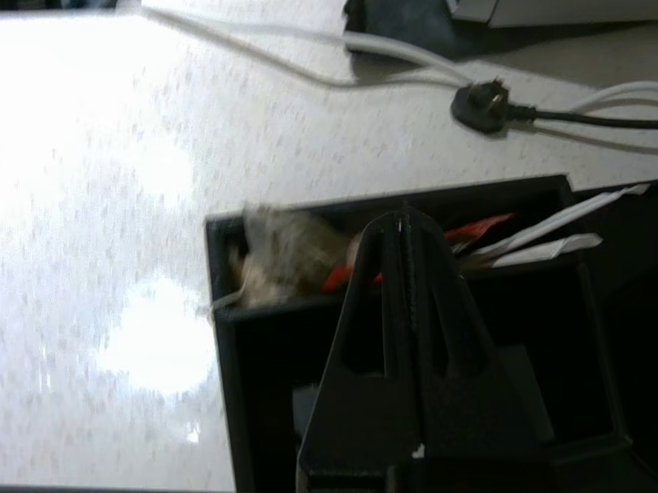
point <1, 99> depth (from camera) (centimetres) = 31
point <210, 223> distance to camera (centimetres) = 19
point <299, 295> → point <210, 223> length (centimetres) = 5
